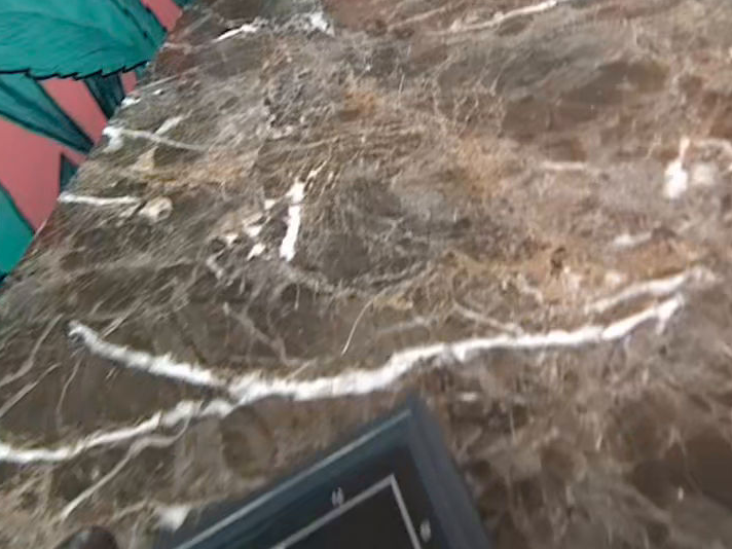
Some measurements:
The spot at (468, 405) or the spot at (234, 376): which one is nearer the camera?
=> spot at (468, 405)
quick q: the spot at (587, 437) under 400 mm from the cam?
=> Yep
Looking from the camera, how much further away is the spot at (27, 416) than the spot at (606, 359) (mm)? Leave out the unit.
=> 68
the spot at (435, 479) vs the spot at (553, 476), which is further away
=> spot at (553, 476)
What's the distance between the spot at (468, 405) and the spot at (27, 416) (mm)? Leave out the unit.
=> 161
